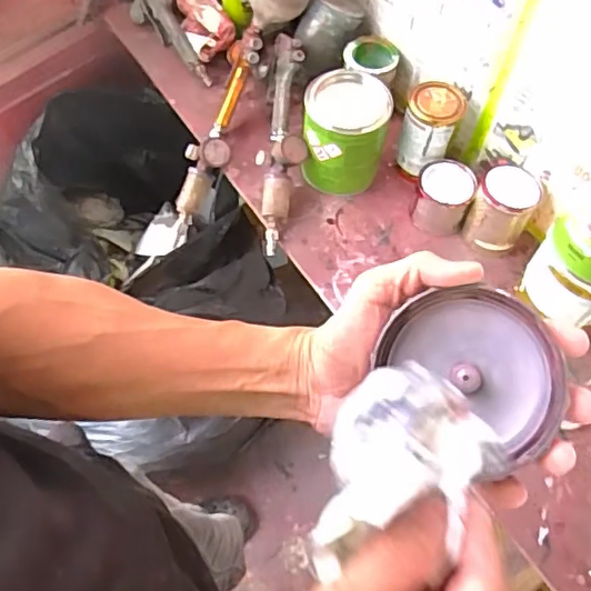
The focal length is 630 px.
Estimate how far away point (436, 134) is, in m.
0.804
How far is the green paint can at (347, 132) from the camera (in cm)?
82.7
